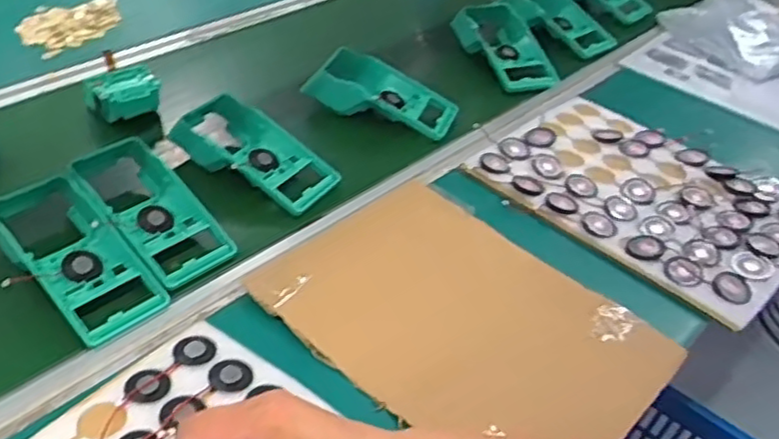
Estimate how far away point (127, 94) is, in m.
0.768
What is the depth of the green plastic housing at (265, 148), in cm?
72.7
